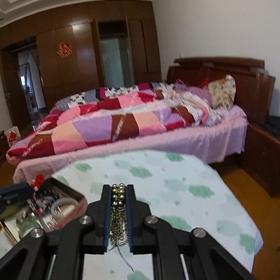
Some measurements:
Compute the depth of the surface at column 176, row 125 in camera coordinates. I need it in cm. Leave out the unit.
111.9
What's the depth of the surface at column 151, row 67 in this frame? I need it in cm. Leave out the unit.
330.5
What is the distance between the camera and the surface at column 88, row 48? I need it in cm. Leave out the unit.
274.9
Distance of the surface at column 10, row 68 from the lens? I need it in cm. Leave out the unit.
242.9
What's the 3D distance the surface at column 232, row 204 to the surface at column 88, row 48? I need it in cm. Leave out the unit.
342.6
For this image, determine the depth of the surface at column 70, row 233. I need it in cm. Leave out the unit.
6.0
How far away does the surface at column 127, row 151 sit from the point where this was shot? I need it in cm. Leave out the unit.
94.9
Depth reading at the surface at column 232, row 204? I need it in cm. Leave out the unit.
30.9
